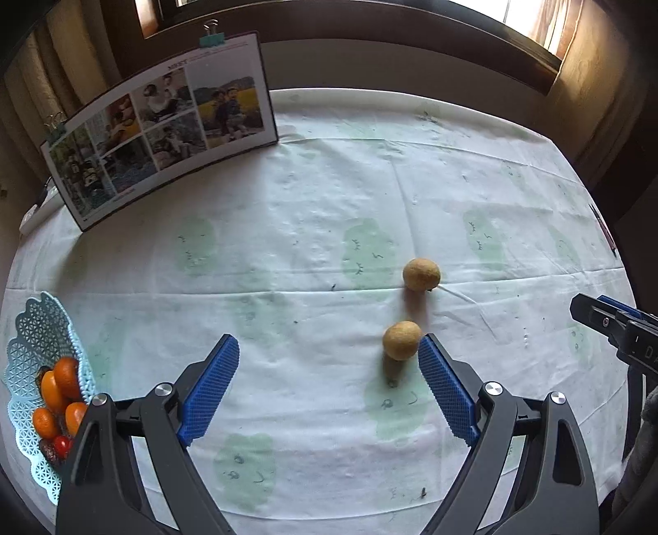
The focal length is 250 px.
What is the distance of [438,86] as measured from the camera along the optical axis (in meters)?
0.494

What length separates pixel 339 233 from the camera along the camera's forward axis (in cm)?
21.4

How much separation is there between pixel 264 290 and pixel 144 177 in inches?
8.31

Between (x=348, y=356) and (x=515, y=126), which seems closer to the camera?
(x=348, y=356)

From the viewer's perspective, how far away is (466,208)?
0.233m

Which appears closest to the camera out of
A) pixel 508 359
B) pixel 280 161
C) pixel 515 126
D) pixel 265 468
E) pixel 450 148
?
pixel 265 468

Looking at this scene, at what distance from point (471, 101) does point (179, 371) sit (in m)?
0.843

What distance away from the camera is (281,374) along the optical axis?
16.2 cm

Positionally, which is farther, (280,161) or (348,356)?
(280,161)

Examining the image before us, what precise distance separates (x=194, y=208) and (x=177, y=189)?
1.95 inches

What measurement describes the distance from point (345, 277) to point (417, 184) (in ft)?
0.435

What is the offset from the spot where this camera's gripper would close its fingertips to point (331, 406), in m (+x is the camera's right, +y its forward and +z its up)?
(0.003, 0.022, -0.057)

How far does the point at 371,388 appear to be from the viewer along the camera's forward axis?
159mm

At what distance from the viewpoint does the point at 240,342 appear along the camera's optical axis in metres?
0.171

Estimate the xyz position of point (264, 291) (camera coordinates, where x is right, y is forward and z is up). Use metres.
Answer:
(-0.048, 0.189, -0.017)

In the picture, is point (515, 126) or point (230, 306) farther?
point (515, 126)

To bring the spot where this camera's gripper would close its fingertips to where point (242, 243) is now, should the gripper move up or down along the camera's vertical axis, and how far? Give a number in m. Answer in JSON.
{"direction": "up", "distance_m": 0.058}

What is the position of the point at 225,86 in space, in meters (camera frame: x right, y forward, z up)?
(-0.108, 0.203, 0.196)

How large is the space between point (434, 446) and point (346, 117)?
0.375 meters

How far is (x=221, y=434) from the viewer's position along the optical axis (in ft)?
0.455

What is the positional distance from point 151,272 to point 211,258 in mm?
65

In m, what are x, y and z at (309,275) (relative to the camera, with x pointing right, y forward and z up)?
(-0.013, 0.196, -0.005)

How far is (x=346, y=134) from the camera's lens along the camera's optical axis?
0.914 feet

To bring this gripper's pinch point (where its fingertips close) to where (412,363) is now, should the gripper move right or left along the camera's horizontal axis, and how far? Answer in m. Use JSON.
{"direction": "right", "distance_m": 0.062}

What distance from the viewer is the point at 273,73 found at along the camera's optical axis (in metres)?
0.471

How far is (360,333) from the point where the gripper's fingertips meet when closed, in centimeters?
5.4

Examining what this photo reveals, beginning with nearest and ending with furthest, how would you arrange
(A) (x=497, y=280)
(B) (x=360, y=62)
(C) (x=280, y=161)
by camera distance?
1. (A) (x=497, y=280)
2. (C) (x=280, y=161)
3. (B) (x=360, y=62)
